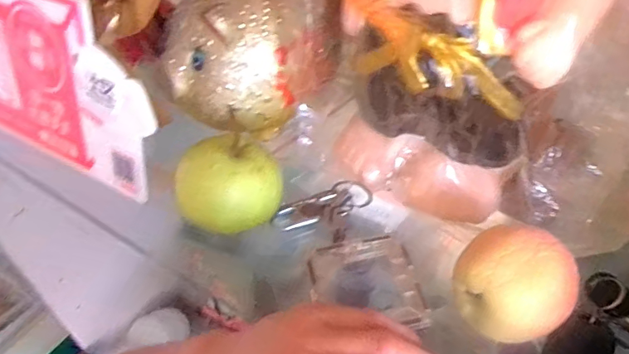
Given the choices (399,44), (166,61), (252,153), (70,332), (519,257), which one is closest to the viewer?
(519,257)

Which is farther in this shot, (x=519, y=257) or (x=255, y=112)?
(x=255, y=112)

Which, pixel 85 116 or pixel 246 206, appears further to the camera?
pixel 85 116

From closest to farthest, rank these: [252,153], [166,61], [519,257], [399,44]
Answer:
[519,257] < [399,44] < [252,153] < [166,61]

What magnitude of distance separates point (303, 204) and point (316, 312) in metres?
0.138

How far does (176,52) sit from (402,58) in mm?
193

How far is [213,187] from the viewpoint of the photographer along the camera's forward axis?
1.103 ft

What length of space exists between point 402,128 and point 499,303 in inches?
6.16

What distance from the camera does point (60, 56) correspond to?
0.393 meters

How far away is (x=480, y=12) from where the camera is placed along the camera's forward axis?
0.919 feet

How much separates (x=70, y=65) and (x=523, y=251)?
36.0 cm

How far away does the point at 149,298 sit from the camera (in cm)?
106.3

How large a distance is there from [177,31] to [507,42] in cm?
26.6

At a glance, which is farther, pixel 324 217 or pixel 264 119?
pixel 264 119

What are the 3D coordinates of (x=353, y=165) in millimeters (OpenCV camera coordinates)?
(34, -10, 406)

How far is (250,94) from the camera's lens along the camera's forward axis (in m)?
0.396

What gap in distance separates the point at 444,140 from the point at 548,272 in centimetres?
12.8

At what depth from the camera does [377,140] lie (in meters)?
0.401

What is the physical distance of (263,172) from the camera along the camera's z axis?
347mm

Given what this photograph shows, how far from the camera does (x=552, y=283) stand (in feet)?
0.844

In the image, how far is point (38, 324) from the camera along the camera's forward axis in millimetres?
993

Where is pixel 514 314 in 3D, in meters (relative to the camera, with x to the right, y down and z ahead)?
(0.116, 0.080, 0.264)

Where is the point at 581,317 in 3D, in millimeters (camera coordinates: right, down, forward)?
(172, 91, 290)
